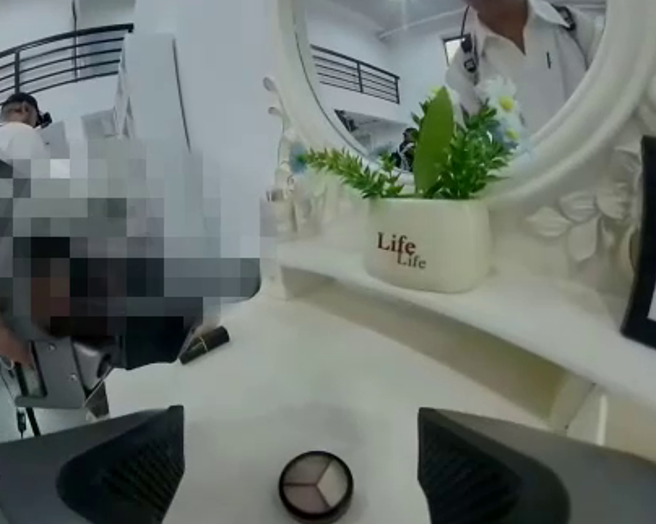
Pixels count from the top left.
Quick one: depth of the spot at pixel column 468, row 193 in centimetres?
19.8
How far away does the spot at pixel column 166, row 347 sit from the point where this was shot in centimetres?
14.1
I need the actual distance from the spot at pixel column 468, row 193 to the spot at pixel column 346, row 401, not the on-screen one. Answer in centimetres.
21.7
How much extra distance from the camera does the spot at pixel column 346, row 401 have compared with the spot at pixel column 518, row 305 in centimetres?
3.3
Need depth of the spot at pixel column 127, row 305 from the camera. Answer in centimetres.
10.2
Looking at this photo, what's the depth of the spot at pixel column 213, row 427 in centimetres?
18.4
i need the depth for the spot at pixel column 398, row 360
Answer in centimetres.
26.1
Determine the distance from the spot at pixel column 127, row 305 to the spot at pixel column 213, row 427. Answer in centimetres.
15.9
